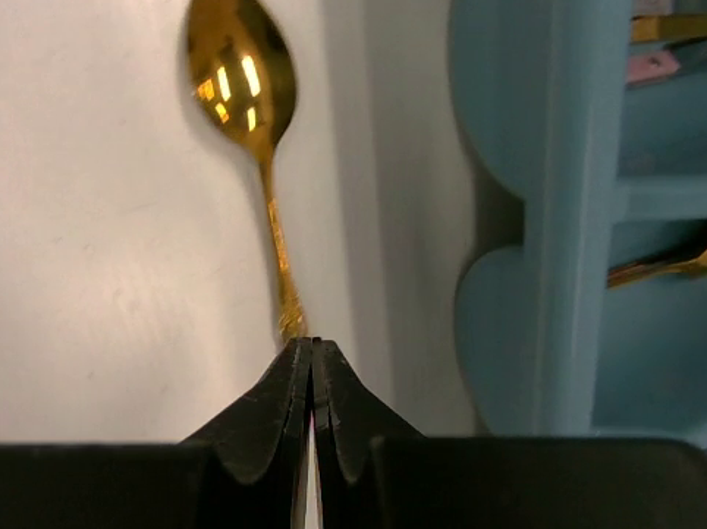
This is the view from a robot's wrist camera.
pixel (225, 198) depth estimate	201mm
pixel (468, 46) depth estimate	209mm
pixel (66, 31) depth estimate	160mm
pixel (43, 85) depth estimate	161mm
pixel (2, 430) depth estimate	185mm
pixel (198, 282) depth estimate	205mm
